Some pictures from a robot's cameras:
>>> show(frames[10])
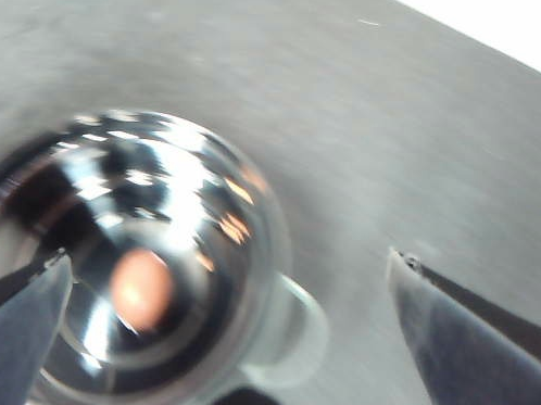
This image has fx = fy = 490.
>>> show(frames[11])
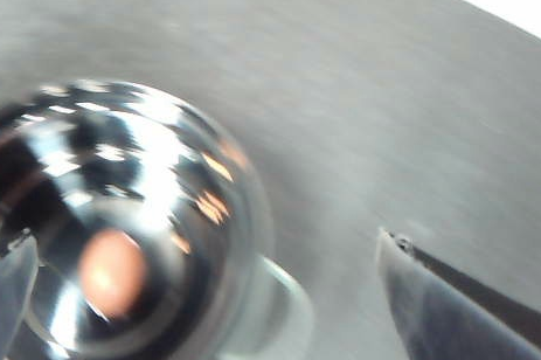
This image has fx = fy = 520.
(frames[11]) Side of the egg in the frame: left.
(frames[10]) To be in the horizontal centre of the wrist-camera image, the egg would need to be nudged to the right.
